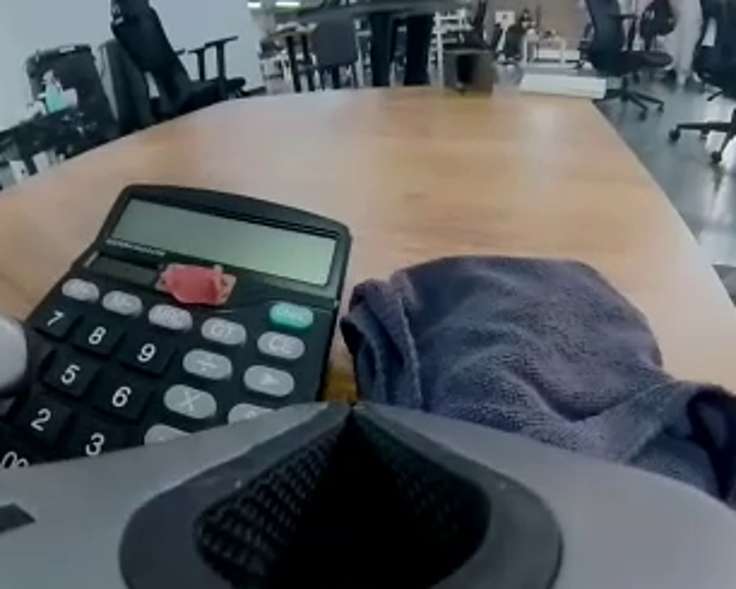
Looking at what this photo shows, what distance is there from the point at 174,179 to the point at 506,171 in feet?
1.205

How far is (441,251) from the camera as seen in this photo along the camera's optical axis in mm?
213

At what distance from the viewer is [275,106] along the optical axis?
0.751 m

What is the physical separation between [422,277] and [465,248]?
0.260 ft

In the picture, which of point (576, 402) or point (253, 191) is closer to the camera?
point (576, 402)

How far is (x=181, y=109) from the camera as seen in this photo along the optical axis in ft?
6.002

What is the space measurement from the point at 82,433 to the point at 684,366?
21.9 cm

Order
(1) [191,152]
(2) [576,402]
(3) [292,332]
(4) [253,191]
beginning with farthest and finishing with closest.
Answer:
1. (1) [191,152]
2. (4) [253,191]
3. (3) [292,332]
4. (2) [576,402]

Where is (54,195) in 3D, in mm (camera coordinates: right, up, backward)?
(-456, 125, -411)

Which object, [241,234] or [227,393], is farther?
[241,234]

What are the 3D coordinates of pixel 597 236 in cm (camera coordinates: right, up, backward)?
(14.6, 3.2, -20.7)

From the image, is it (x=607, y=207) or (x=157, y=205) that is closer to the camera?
(x=157, y=205)

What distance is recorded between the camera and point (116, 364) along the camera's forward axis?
0.109 m

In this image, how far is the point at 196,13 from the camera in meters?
3.386

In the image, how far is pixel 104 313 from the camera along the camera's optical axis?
0.119 meters

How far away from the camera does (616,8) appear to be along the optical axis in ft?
6.026

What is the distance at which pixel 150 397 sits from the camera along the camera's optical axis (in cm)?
10.5

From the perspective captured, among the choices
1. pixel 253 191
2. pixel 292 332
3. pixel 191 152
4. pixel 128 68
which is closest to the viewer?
pixel 292 332

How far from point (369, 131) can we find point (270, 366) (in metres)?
0.424

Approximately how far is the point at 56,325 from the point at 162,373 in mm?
48

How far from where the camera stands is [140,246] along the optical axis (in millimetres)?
143

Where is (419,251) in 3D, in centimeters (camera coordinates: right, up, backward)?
(3.1, 2.6, -21.5)

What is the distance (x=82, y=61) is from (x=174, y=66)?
4.870 feet
